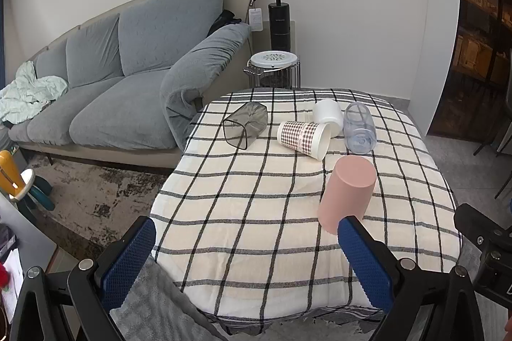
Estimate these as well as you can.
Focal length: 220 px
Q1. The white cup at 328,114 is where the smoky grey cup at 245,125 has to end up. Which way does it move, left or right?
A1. right

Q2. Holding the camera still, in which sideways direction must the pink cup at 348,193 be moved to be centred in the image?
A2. left

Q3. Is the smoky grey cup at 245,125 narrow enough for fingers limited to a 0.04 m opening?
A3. no

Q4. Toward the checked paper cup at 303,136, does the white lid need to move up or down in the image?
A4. down

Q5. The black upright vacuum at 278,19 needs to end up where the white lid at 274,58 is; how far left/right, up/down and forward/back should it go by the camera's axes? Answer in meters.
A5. 0.061 m to the left, 0.338 m down, 0.207 m back

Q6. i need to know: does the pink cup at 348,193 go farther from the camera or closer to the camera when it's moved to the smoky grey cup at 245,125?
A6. farther

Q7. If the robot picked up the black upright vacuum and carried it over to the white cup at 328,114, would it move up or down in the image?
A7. down

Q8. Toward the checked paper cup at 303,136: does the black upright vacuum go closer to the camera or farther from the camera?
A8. closer

